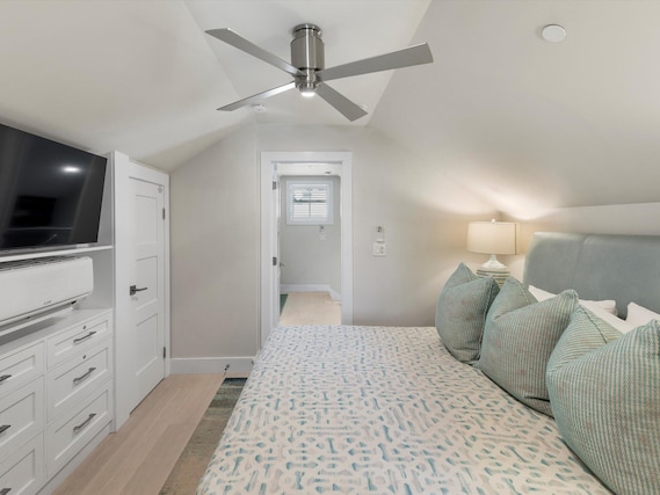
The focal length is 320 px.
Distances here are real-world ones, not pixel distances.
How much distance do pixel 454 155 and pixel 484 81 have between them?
1.10 m

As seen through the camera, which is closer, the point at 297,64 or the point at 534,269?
the point at 297,64

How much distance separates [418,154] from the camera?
3256mm

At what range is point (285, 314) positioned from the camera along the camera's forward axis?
199 inches

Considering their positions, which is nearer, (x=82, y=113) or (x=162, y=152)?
(x=82, y=113)

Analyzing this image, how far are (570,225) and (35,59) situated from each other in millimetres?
3211

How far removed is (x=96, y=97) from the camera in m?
1.73

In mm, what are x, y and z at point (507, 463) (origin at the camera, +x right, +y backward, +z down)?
(565, -1032, 689)

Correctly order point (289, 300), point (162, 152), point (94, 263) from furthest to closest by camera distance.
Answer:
point (289, 300)
point (162, 152)
point (94, 263)

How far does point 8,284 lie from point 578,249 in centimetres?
312

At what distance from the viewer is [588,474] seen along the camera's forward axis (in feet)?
3.23

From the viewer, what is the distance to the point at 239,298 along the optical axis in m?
3.23

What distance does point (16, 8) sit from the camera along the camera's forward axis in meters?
1.14

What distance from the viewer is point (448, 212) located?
3320 millimetres

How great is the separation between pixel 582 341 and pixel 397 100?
79.8 inches

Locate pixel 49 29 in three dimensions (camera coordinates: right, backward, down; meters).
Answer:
(-1.14, -1.27, -0.88)

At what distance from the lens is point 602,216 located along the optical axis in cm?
206

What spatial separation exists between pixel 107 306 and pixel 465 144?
9.66 feet

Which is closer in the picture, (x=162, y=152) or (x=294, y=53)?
(x=294, y=53)

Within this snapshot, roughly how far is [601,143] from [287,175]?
17.2ft

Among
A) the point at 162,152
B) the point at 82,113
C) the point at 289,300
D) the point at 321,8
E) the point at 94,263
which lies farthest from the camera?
the point at 289,300

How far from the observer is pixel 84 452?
199 cm

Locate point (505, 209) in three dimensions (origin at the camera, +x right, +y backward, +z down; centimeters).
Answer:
(170, -315, -37)
